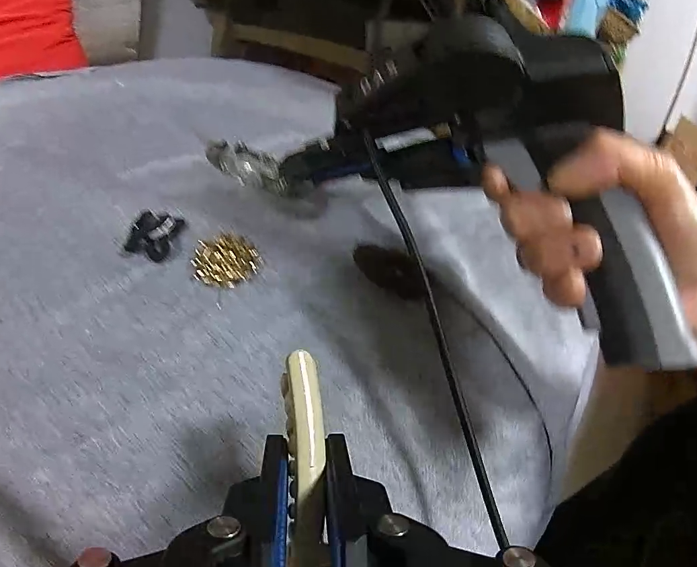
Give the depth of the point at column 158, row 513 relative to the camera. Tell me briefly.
12.2 centimeters, roughly.
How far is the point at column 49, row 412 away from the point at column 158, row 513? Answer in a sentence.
It's about 6.6 centimeters.
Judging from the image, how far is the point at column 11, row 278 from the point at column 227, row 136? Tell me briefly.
24.4 centimeters or so.
